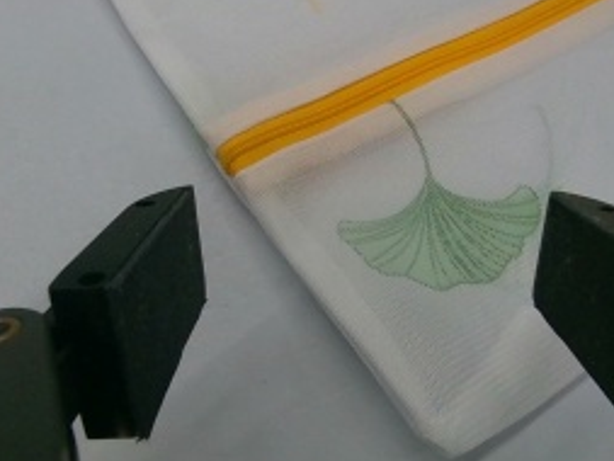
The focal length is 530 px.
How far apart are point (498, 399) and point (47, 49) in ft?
0.611

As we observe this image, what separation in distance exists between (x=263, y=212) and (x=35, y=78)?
0.301 feet

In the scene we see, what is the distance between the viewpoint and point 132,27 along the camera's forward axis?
0.627 ft

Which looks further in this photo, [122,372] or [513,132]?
[513,132]

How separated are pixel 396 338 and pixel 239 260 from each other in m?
0.054

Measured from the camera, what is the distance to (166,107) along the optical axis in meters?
0.186

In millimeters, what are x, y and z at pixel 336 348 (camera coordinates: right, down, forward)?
(9, 34, 152)

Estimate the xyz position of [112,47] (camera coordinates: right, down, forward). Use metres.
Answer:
(-0.069, -0.065, 0.190)

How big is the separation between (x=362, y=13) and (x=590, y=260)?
0.142 m

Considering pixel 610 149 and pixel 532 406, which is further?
pixel 610 149

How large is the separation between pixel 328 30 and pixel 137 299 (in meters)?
0.147

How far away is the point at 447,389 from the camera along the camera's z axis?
0.145m

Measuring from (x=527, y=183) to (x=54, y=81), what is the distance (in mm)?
165

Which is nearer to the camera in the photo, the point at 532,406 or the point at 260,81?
the point at 532,406

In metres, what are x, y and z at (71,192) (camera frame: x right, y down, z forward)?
(-0.072, -0.012, 0.165)

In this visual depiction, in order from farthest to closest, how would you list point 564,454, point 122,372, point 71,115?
point 71,115
point 564,454
point 122,372

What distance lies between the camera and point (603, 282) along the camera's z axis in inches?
3.44

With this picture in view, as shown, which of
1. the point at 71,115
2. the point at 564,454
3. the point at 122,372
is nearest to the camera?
the point at 122,372

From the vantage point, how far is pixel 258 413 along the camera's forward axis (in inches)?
5.70

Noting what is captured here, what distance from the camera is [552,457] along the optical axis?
13.8 centimetres

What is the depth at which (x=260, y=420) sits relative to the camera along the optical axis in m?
0.144

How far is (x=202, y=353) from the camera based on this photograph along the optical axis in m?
0.153

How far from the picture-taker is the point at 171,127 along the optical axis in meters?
0.183
